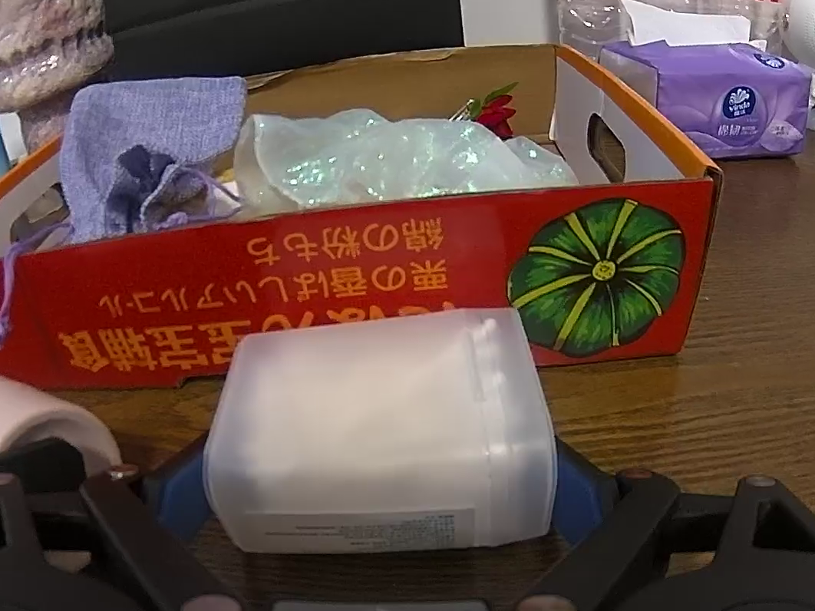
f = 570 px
In camera depth, does carrying the red flower to the frosted white plastic container @ (381, 436) take it farther from the lens or closer to the lens?
closer
Does the iridescent crinkled bag @ (381, 158) lie closer to the camera than the red flower, or farther from it?
closer
Keeping the purple Vinda tissue pack where it is, which way must the red flower be moved to reach it, right or left?
right
Which way must the green pumpkin drawing move to be centred horizontally in the photo, right or left?
left
Keeping the green pumpkin drawing where it is, which way must the frosted white plastic container @ (381, 436) be moved to reach it, right or left?
right
Which way along the image's horizontal axis does the iridescent crinkled bag @ (381, 158) need to go to meet the green pumpkin drawing? Reply with left or right.
right
